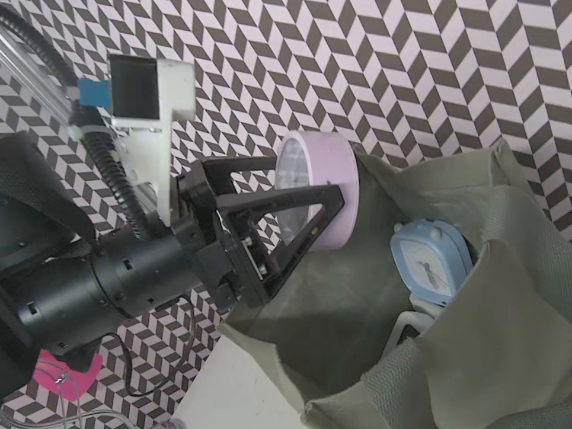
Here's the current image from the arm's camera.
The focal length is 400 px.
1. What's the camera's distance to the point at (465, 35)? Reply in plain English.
About 39.0cm.
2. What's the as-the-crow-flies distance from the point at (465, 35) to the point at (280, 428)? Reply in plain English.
About 53.2cm apart.
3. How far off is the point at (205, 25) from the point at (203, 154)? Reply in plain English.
Around 22.7cm.
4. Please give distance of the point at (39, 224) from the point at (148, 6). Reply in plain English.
That's roughly 40.9cm.
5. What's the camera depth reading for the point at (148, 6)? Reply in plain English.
Around 54.2cm.
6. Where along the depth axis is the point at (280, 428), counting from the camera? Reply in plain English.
The depth is 58.4cm.
